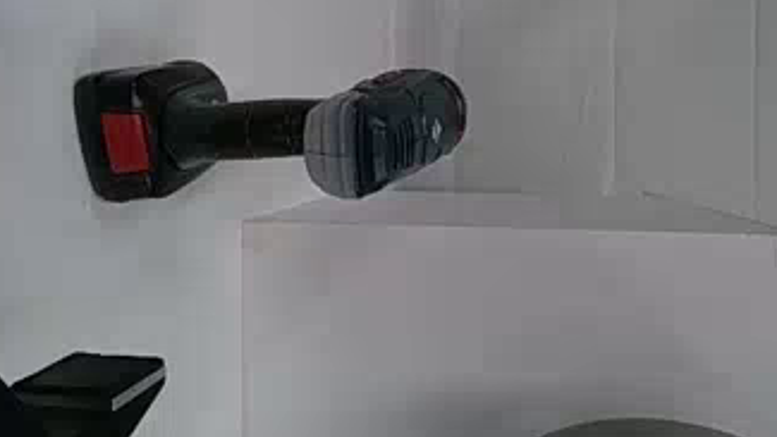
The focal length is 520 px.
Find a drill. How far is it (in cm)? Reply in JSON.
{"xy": [388, 137], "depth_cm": 20.7}
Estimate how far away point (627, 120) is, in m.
0.910
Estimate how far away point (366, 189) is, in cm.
20.9
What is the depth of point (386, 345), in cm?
38.3
